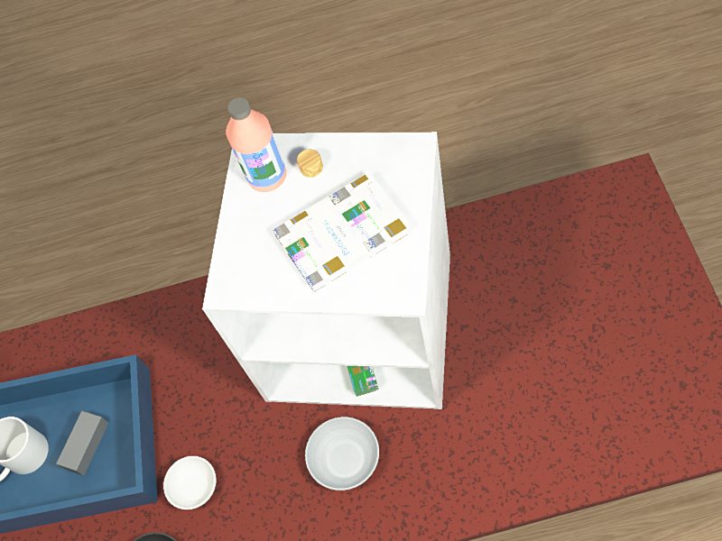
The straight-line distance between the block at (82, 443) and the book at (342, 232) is 2.3 ft.
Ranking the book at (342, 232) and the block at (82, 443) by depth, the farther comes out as the block.
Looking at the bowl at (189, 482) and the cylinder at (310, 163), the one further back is the bowl.
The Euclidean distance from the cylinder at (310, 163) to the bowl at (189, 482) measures 2.1 ft.
